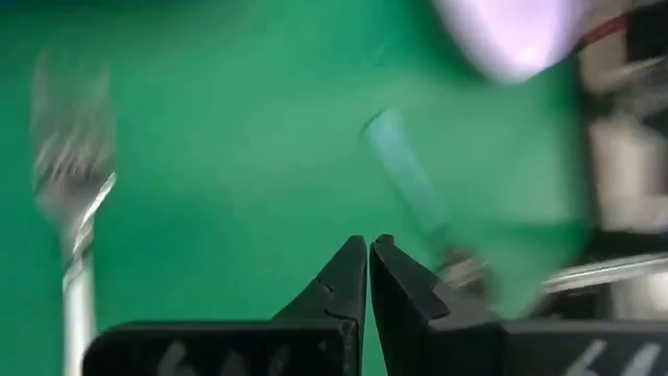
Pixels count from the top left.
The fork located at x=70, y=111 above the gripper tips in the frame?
Yes.

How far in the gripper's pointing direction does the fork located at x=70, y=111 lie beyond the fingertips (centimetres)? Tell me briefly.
The approach depth from the fingertips to the fork located at x=70, y=111 is about 5.5cm.

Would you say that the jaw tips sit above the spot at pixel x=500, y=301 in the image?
Yes.

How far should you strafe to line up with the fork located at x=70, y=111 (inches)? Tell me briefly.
Taken left-right from the claw, the fork located at x=70, y=111 is located 5.1in to the left.

